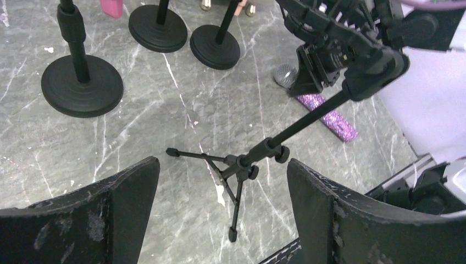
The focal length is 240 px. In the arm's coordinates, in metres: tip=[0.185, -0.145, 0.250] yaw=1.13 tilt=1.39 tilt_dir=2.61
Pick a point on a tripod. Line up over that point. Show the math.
Tripod: at (269, 148)
Where the gripper would land: (160, 214)
Gap right in the picture ≈ 0.088 m
Gap up in the picture ≈ 0.056 m
Picture right, in the arm's axes = (cos(yaw), sin(yaw)) = (cos(1.13), sin(1.13)) = (0.427, 0.904)
Picture up, in the arm's axes = (-sin(yaw), cos(yaw)) = (-0.904, 0.427)
Move = gap right × picture right + gap up × picture up = 0.088 × (0.427, 0.904) + 0.056 × (-0.904, 0.427) = (-0.013, 0.103) m
New position = tip + move = (0.185, -0.145) + (-0.013, 0.103) = (0.172, -0.042) m
Distance to move = √((-0.013)² + 0.103²) = 0.104 m
Lined up before moving (within 0.02 m)? 0.104 ≥ 0.02, so no
